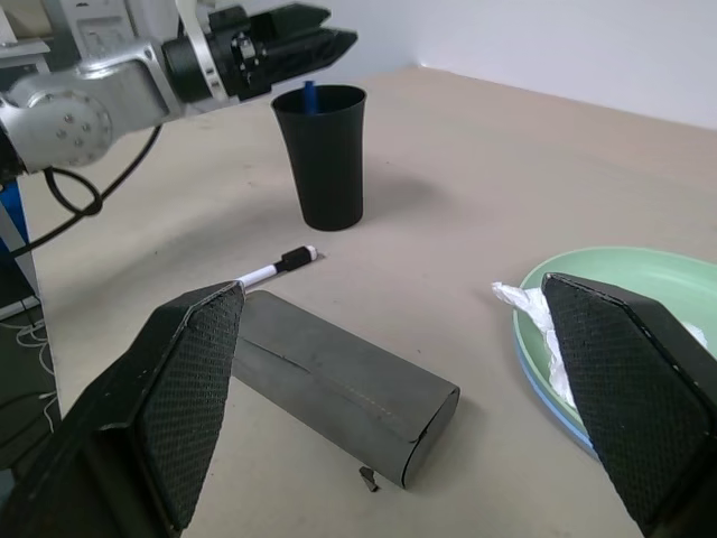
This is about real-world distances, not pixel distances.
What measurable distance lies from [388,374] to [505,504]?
8.5 cm

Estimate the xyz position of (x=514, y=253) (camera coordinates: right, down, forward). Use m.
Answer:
(0.140, -0.013, 0.381)

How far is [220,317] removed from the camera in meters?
0.09

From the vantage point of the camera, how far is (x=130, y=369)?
0.06 m

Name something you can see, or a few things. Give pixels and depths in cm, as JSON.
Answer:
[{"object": "blue-capped marker", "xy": [309, 95], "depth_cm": 40.8}]

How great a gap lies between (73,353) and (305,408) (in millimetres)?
191

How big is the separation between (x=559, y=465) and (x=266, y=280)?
0.817 feet

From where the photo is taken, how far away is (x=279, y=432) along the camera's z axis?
255mm

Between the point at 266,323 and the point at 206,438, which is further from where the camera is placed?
the point at 266,323

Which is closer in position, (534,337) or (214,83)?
(534,337)

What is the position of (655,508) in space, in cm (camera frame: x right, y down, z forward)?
(4.5, 3.5, 6.4)

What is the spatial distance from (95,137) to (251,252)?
0.15 meters

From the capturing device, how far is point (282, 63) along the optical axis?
1.062 feet

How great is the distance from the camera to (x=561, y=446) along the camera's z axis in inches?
9.29

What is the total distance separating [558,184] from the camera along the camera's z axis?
1.574 ft

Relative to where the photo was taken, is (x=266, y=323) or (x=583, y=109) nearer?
(x=266, y=323)

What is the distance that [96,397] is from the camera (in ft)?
0.20

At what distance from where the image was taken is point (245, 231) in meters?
0.44
